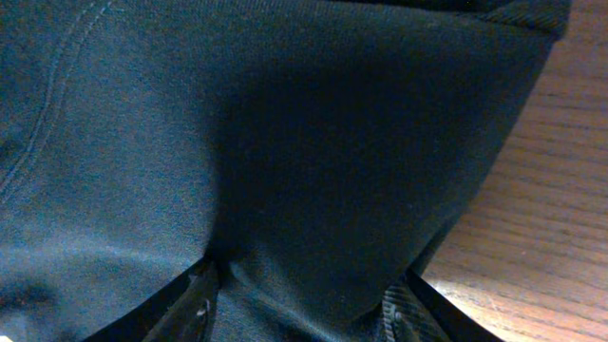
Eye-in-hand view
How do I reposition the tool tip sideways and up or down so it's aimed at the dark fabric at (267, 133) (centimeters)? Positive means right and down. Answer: [-0.9, -4.5]
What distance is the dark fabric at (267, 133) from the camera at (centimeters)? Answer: 8.4
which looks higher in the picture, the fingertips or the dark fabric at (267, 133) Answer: the dark fabric at (267, 133)
